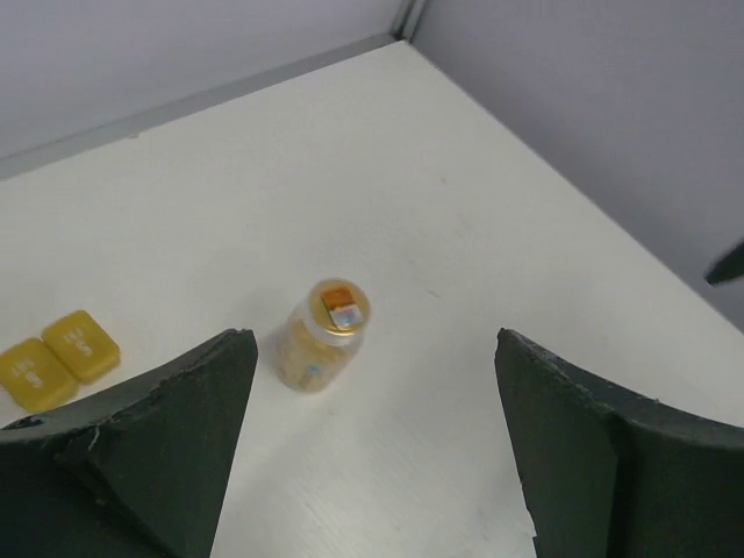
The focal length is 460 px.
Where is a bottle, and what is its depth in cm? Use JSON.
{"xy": [323, 334], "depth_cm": 26.4}
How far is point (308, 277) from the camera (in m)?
0.382
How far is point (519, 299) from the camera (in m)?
0.447
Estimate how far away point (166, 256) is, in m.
0.352
